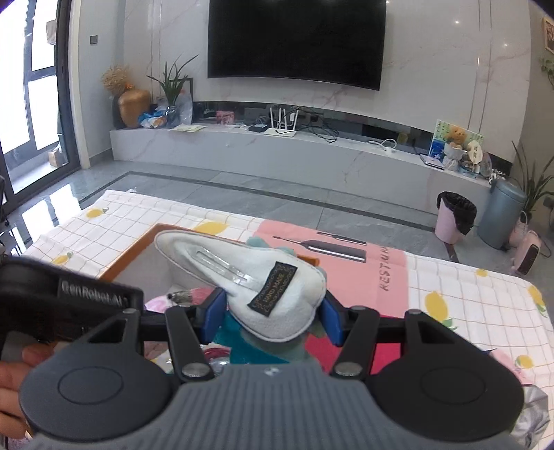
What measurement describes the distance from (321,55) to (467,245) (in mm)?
1422

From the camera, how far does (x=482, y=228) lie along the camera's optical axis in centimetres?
125.3

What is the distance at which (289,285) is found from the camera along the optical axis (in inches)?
5.11

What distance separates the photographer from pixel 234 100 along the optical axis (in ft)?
5.676

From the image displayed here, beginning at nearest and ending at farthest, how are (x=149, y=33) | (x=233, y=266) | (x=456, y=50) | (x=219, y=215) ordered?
(x=233, y=266) < (x=219, y=215) < (x=456, y=50) < (x=149, y=33)

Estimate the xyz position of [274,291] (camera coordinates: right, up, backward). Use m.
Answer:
(0.001, -0.029, -0.130)

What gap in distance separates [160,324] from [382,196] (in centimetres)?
162.1

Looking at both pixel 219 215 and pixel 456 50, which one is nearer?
pixel 219 215

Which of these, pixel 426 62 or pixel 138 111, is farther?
pixel 138 111

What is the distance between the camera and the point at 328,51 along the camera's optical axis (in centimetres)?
127.0

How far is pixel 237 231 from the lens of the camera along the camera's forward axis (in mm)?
488

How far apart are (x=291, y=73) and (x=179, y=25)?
1.047 metres

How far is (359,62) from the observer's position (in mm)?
1249

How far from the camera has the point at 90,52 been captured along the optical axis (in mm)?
1440

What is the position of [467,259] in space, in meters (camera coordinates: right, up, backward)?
(1.013, -0.137, -1.071)

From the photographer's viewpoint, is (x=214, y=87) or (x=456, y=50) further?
(x=214, y=87)

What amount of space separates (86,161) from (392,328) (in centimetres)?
266.4

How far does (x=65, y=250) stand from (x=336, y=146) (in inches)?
56.29

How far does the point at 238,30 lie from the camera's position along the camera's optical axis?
1332 mm

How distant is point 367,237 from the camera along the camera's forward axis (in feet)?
3.964

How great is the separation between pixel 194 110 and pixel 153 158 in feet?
1.663

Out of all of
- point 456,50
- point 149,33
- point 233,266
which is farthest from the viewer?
point 149,33

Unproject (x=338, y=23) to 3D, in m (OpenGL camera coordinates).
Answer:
(0.396, 1.260, -1.140)
